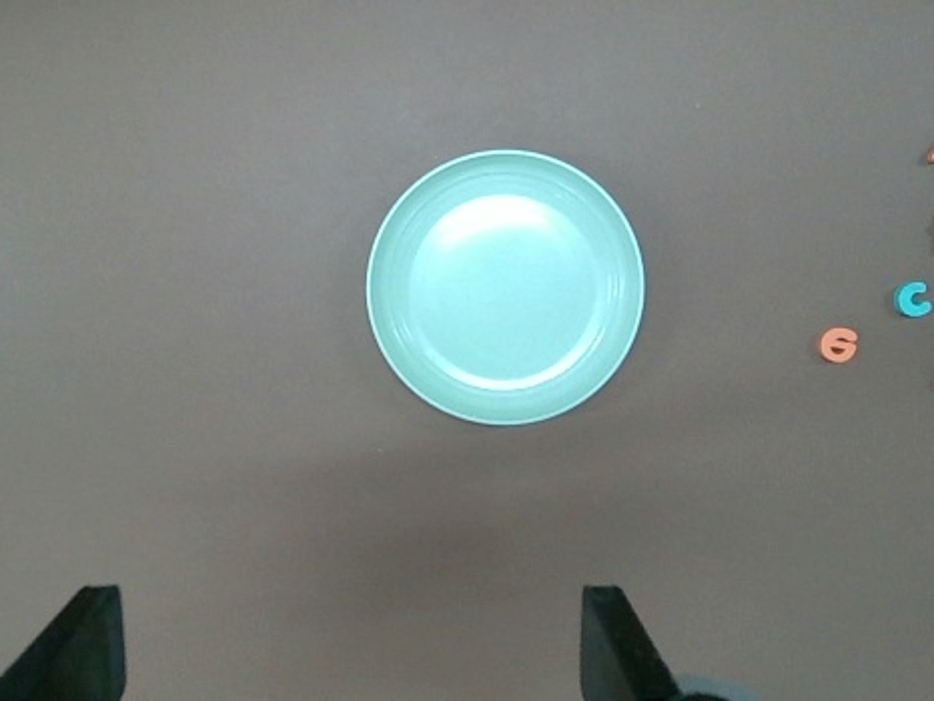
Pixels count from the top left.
[request] Please say if the green plate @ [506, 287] is on the left or right of the tool.
[reply] Right.
[request] How far forward until the jaws are level with the green plate?
[reply] 0.411 meters.
[request] In the end effector frame, what up/down move lines me up with the green plate?
[reply] Up 0.043 meters.
